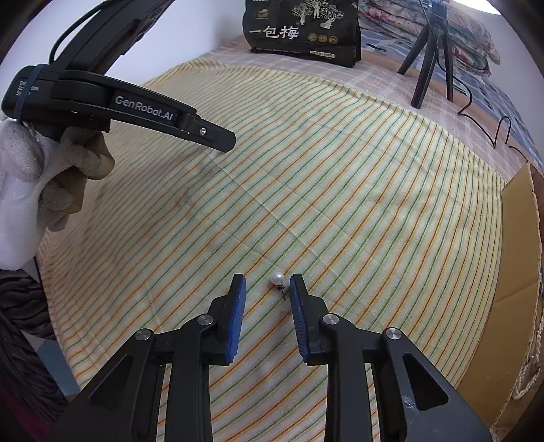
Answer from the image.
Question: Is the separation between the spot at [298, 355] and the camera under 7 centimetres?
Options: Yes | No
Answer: No

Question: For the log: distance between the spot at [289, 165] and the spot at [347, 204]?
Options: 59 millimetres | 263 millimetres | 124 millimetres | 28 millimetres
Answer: 59 millimetres

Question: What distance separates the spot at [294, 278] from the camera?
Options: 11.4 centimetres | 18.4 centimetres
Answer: 11.4 centimetres

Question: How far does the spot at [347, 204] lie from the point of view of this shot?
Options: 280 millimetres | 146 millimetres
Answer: 146 millimetres

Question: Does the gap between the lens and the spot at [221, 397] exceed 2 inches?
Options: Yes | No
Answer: Yes

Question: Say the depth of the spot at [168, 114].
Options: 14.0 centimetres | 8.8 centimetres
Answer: 8.8 centimetres

